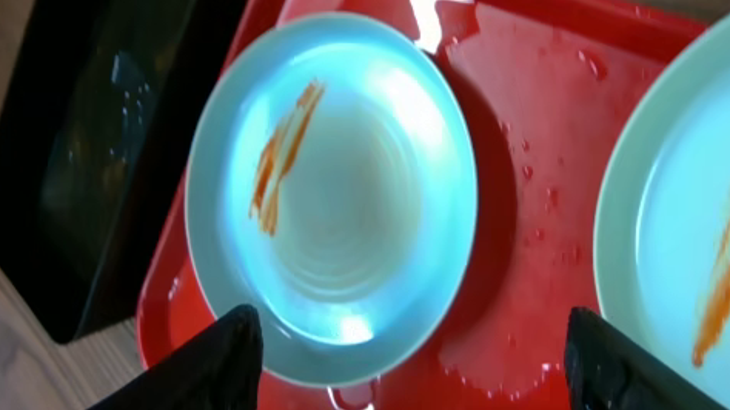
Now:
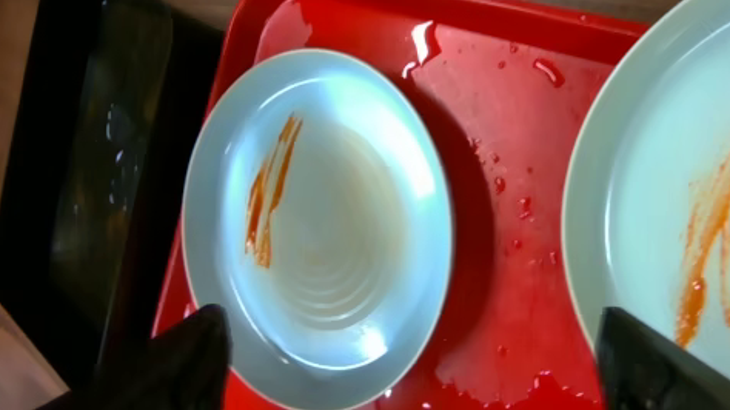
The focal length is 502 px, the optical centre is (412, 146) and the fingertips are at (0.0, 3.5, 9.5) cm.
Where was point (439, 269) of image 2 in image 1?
[456, 254]
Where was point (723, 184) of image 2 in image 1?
out of view
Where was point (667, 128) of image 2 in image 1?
[714, 132]
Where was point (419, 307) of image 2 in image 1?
[429, 291]
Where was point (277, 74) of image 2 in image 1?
[303, 37]
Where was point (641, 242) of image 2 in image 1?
[672, 246]
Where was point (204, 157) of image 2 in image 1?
[215, 115]
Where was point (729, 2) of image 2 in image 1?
out of view
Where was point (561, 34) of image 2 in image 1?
[609, 25]
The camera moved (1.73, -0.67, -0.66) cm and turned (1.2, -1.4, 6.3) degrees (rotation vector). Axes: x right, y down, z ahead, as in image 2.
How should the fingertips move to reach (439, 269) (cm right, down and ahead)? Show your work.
Match in image 1: (456, 254)
Lens distortion: small
With the camera's turn undone = (456, 254) rotated by (-1.2, 1.4, -6.3) degrees = (481, 259)
Disparity in x = 481 - 439 = 42 px
Pixels from centre = 481 - 412 = 69 px
Depth = (focal length · move right - pixels from centre · move ahead) / disparity = (502 · 1.73 - 69 · (-0.66)) / 42 = (868.46 - (-45.54)) / 42 = 914 / 42 = 21.8 cm
Right of the camera = (x - centre x) · depth / focal length = (439 - 412) · 21.8 / 502 = 1.2 cm
Down from the camera = (y - centre y) · depth / focal length = (269 - 146) · 21.8 / 502 = 5.3 cm
Offset = (right, down, depth) - fingertips = (1.2, 5.3, 21.8) - (0.0, 3.5, 9.5) = (1.2, 1.8, 12.3) cm
Between the fingers? no
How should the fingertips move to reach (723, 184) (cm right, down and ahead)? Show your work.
Match in image 1: out of view, so can't triangulate
Depth ≈ 16.7 cm
Right of the camera = (x - centre x) · depth / focal length = (723 - 412) · 16.7 / 502 = 10.3 cm
Down from the camera = (y - centre y) · depth / focal length = (184 - 146) · 16.7 / 502 = 1.3 cm
Offset = (right, down, depth) - fingertips = (10.3, 1.3, 16.7) - (0.0, 3.5, 9.5) = (10.3, -2.2, 7.2) cm
Between the fingers? no
